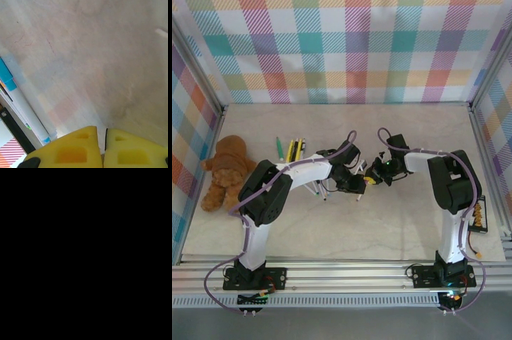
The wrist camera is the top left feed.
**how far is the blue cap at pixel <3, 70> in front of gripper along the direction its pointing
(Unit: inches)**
Roughly 4.0in.

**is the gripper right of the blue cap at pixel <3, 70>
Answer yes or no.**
Yes.

